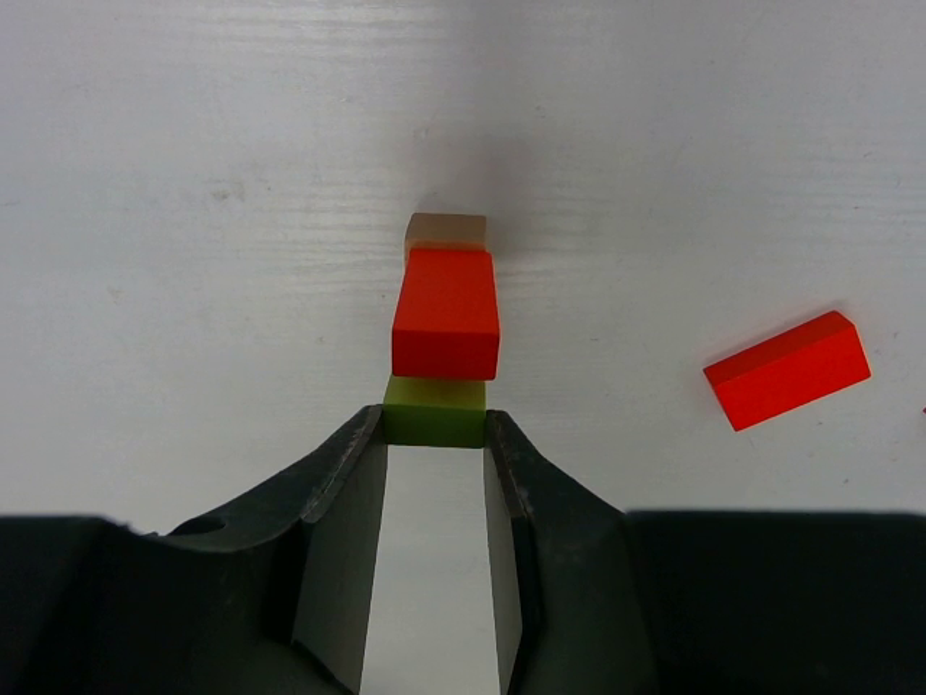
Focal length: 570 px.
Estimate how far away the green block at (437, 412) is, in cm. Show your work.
Actual size ≈ 2.4 cm
Endpoints: (383, 410), (485, 414)
Size in the image = √((485 - 383)² + (414 - 410)²) = 102 px
Depth = focal length × actual size / size in the image = 570 × 2.4 / 102 = 13.4 cm
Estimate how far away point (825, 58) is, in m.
0.158
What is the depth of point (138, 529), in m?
0.274
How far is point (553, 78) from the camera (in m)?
0.163
